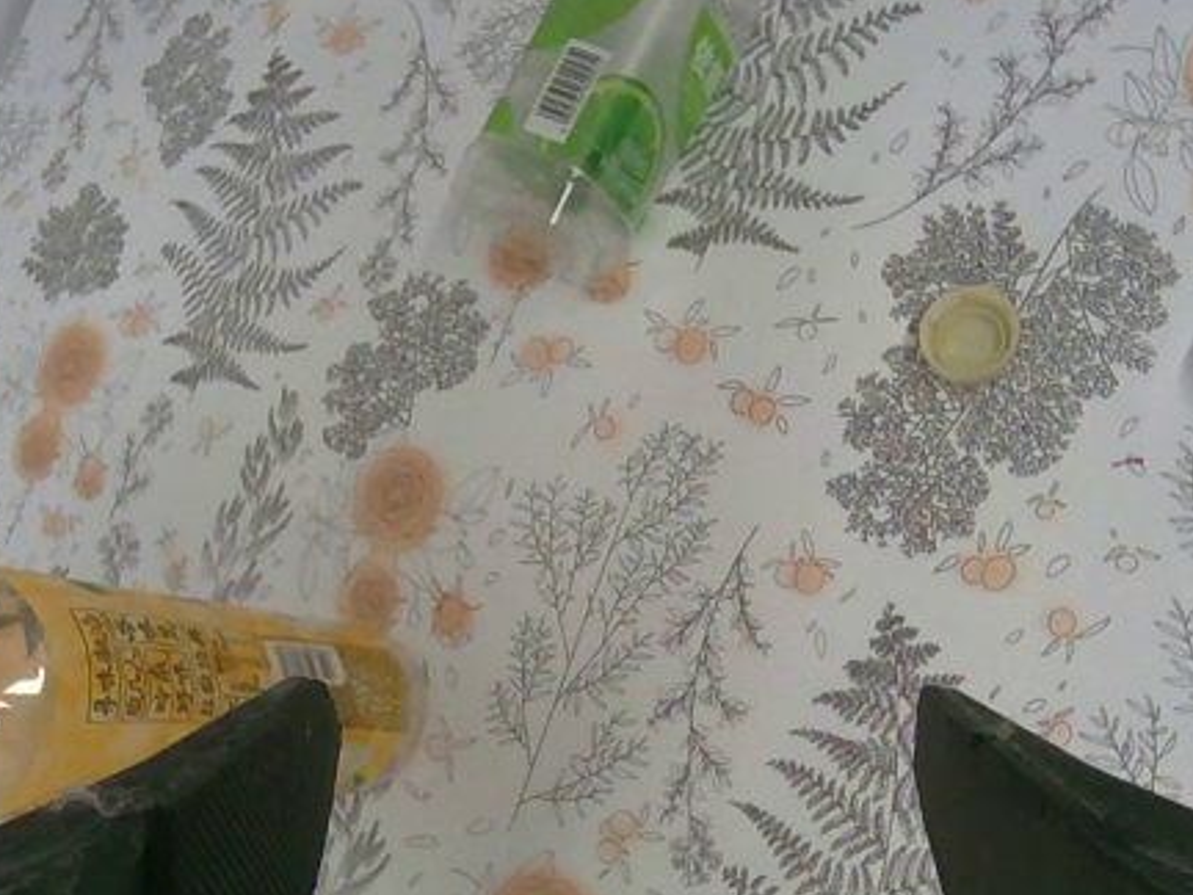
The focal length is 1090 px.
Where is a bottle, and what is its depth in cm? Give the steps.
Location: (650, 20)
Edge pixels: (537, 33), (706, 114)
Size in the image = √((706 − 537)² + (114 − 33)²) = 187 px
Physical size ≈ 6.5 cm
Depth = focal length × physical size ÷ size in the image = 1090 × 6.5 ÷ 187 = 37.9 cm
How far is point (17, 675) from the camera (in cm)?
24.5
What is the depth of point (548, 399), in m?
0.408
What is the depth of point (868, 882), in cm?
34.2
